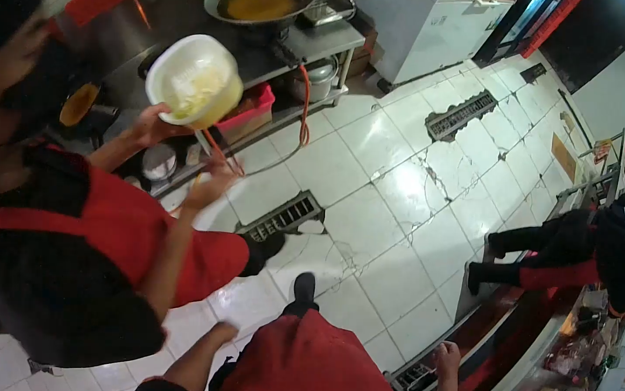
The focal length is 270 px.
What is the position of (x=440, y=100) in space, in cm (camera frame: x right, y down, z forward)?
(104.8, -78.2, 193.3)

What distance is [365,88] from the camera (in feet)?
6.015

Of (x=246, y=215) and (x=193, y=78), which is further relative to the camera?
(x=246, y=215)

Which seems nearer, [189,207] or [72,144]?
[189,207]

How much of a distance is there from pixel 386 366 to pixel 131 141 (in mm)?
1690

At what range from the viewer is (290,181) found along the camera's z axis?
5.244ft

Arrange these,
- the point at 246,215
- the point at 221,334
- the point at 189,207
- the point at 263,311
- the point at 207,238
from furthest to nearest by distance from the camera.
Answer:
the point at 246,215 → the point at 263,311 → the point at 207,238 → the point at 221,334 → the point at 189,207

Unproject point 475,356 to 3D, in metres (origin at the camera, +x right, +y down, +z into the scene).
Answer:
(0.824, 0.768, 0.967)

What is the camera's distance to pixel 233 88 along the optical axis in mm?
524

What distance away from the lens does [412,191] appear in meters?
1.679

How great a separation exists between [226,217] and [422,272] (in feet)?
4.080

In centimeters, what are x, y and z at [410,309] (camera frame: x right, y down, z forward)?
(60.8, 67.9, 145.8)

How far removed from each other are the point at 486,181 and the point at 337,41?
4.879 feet

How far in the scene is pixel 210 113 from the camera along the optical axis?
0.524 metres

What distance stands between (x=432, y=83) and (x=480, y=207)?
3.476 feet

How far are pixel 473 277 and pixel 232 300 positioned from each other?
1.582 metres

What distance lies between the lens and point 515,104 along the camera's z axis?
2.090 meters

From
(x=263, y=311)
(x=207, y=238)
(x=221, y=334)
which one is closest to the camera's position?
(x=221, y=334)

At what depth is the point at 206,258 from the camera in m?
0.678

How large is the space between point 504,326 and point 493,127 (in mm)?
1678

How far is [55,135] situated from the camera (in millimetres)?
785

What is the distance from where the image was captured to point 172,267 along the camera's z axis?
1.484 feet
